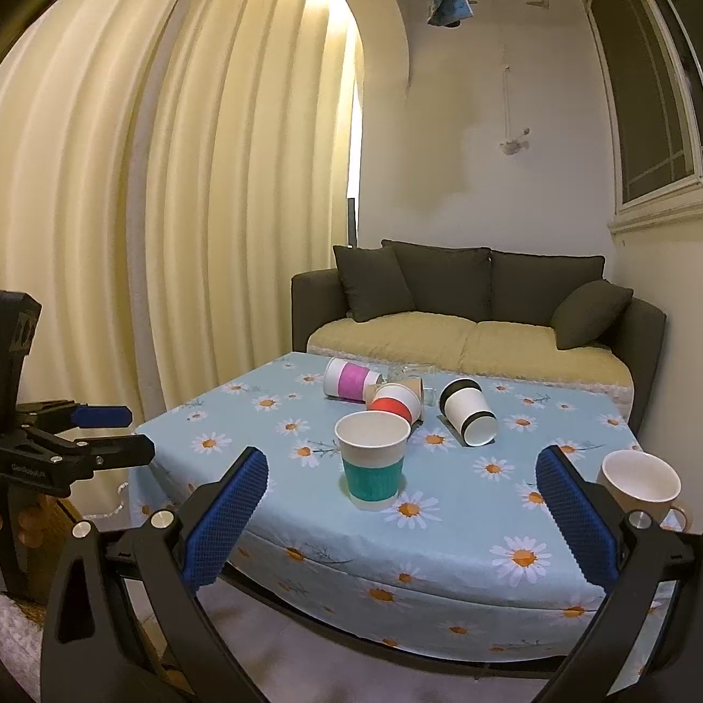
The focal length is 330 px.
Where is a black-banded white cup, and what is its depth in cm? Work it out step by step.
Position in the image: (462, 399)
Edges: (450, 422), (487, 403)
Apparent span = sqrt((487 - 450)**2 + (422 - 403)**2) = 42 px
Real span ~ 5.9 cm
Depth = focal length * real span / apparent span = 330 * 5.9 / 42 = 46.4 cm
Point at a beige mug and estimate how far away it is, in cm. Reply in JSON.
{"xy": [642, 482], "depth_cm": 26.6}
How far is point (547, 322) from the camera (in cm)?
135.5
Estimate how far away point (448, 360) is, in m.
1.041
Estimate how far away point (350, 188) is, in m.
1.833
